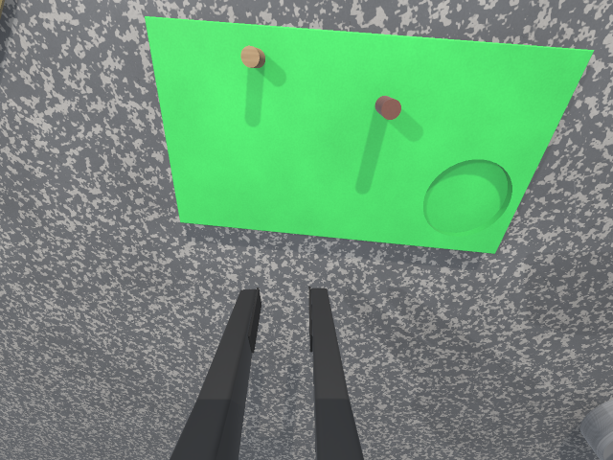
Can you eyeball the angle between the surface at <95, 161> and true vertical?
90 deg
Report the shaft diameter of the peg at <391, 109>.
0.3 in
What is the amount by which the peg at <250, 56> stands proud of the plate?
0.5 in
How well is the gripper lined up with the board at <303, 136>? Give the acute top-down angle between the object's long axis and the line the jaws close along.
5 deg
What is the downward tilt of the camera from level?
60 deg
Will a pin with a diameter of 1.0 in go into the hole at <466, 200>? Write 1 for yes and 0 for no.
1
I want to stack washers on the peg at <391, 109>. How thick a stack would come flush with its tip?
0.7 in
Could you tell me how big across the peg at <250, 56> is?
0.3 in
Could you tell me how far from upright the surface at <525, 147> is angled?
90 deg
